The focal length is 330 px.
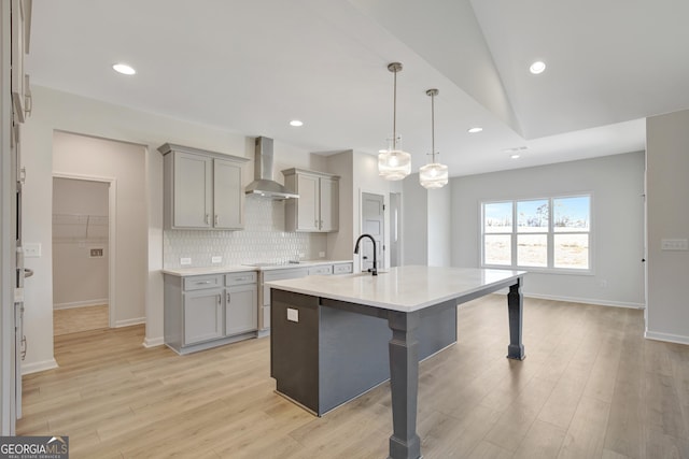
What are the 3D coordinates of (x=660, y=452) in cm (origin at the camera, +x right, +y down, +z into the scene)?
(183, 129, 191)

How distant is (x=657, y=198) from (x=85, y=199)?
8.68 meters

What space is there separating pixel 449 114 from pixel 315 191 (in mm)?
2325

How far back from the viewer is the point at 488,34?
11.0 feet

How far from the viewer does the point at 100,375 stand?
118 inches

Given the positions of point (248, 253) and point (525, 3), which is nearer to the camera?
point (525, 3)

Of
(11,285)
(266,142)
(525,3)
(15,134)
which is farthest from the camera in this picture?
(266,142)

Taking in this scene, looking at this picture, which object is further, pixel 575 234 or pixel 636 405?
pixel 575 234

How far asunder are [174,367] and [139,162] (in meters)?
3.21

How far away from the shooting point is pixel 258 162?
4609 millimetres

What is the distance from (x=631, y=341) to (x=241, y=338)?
467cm

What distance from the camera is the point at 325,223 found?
537 cm

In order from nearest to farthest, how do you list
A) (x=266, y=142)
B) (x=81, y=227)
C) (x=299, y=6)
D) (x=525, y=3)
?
1. (x=299, y=6)
2. (x=525, y=3)
3. (x=266, y=142)
4. (x=81, y=227)

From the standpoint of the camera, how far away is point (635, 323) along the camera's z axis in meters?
4.70

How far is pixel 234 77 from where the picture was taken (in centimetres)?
299

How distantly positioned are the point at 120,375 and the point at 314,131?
11.3 ft

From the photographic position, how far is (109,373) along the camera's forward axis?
304 centimetres

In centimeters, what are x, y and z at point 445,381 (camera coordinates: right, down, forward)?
(88, 132, 287)

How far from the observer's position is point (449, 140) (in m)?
4.75

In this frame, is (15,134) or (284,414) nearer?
(15,134)

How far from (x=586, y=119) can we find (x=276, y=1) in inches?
159

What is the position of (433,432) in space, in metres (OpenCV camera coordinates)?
(0.57, 1.31, 2.12)

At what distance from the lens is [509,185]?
707 cm
